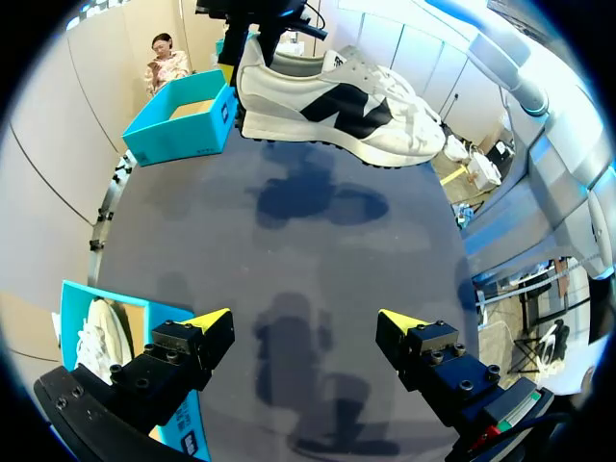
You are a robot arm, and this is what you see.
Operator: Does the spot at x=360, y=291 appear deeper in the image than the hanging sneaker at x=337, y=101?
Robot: Yes.
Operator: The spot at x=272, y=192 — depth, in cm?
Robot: 44.5 centimeters.
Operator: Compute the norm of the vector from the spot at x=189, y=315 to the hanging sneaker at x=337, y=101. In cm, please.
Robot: 39.5 centimeters.
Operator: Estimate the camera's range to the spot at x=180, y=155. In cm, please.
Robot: 46.6 centimeters.
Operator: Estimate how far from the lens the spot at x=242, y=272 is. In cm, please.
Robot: 36.5 centimeters.
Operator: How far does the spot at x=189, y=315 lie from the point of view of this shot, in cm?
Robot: 30.5 centimeters.
